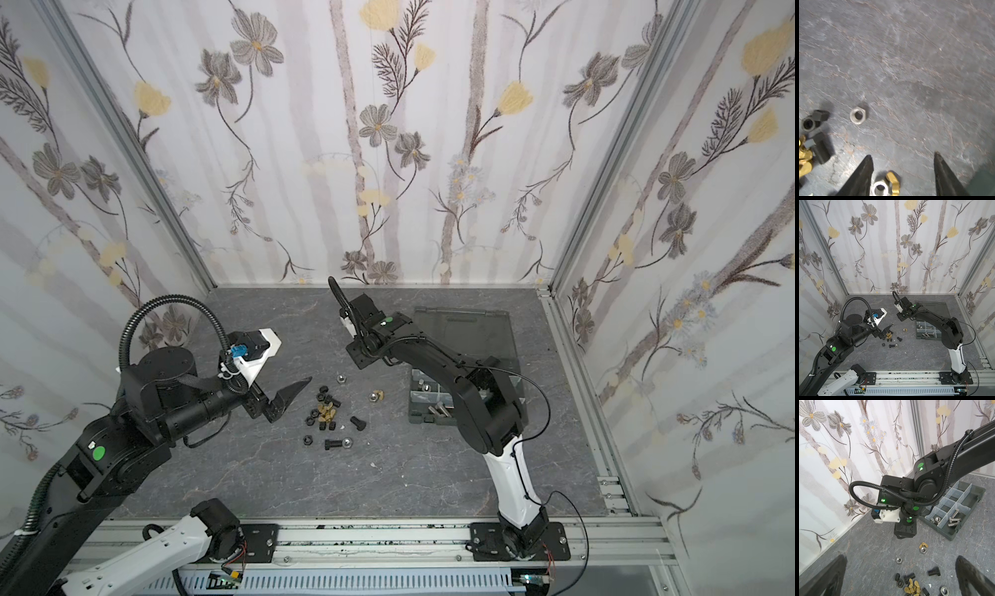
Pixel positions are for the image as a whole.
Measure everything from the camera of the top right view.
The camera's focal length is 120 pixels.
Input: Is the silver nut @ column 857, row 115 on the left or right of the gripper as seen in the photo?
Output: left
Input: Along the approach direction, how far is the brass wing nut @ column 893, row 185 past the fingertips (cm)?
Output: 4.4
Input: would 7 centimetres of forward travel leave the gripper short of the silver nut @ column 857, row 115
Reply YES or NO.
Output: YES
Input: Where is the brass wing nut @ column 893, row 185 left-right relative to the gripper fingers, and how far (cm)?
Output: left by 1.5
